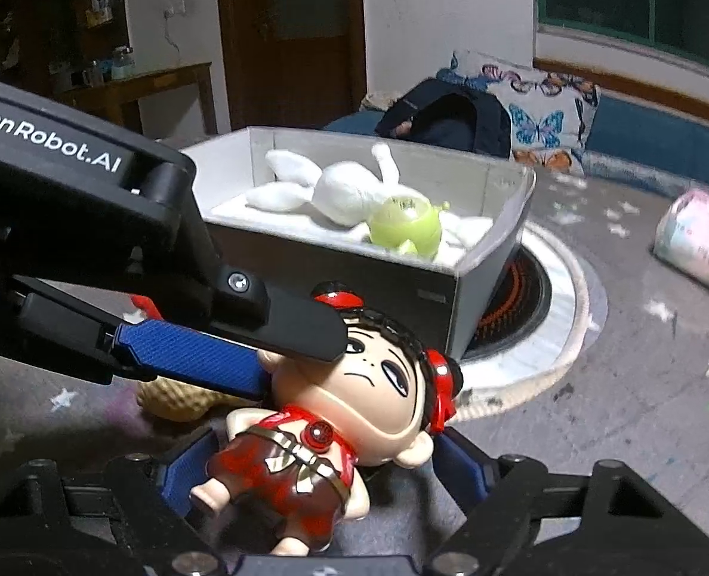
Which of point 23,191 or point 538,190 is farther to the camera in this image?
point 538,190

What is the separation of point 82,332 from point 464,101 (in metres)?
1.280

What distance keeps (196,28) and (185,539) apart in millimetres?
2802

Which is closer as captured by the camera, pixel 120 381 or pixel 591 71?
pixel 120 381

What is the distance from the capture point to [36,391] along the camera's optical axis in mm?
209

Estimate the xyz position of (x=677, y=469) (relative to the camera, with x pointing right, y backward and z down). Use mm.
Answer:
(160, -160, 83)

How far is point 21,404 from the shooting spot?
199 mm

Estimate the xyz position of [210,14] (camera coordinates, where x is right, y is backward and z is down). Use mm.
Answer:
(-786, -2102, -1595)

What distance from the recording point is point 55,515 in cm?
5.5

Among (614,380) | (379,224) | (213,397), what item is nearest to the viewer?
(213,397)

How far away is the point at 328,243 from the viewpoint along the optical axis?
200 millimetres

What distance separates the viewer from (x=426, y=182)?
1.176ft

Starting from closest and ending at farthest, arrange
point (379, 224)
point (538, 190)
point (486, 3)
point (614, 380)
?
point (614, 380)
point (379, 224)
point (538, 190)
point (486, 3)

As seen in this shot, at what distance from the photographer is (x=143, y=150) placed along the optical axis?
77 mm

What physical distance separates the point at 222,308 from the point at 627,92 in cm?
228.0

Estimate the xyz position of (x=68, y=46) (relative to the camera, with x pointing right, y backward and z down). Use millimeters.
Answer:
(-2485, -2944, -2258)

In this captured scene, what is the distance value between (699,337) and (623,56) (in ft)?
7.407

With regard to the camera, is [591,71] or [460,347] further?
[591,71]

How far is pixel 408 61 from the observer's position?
1869 mm

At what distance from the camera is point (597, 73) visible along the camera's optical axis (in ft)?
5.661

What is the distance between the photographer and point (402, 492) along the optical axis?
166 mm

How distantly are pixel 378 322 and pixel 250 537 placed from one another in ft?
0.316

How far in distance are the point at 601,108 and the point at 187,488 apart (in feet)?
6.262
